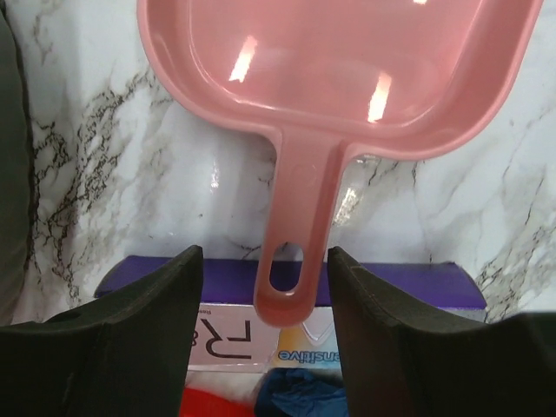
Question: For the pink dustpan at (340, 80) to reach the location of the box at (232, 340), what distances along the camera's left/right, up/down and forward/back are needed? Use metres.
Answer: left by 0.051, down by 0.123, forward by 0.015

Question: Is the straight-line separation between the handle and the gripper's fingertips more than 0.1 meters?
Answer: no

